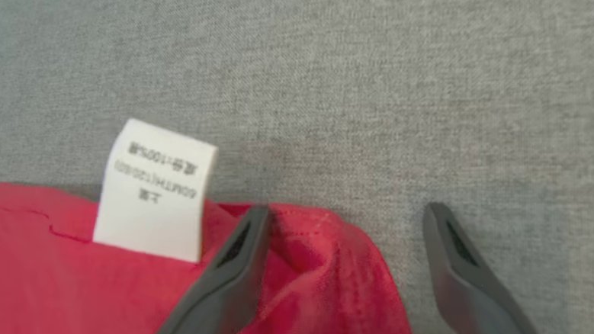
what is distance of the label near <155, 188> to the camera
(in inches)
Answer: about 3.3 in
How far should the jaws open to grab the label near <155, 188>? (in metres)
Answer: about 0.024 m
